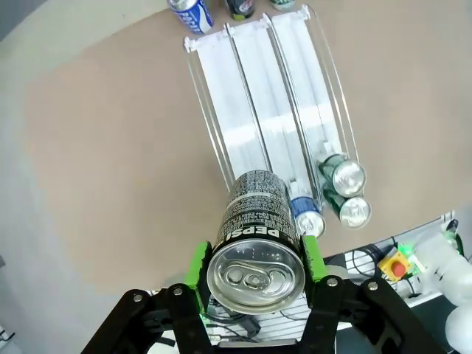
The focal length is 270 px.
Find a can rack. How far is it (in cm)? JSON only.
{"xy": [264, 74], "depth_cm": 46.3}
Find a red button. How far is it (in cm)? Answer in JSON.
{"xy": [399, 269], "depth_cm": 60.3}
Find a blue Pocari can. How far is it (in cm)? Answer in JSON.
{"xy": [310, 223], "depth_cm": 38.9}
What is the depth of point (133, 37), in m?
0.459
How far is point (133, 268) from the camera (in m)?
0.605
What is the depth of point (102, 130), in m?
0.517
